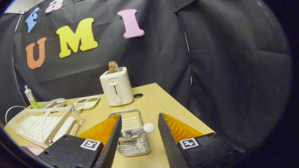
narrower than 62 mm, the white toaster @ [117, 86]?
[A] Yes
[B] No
B
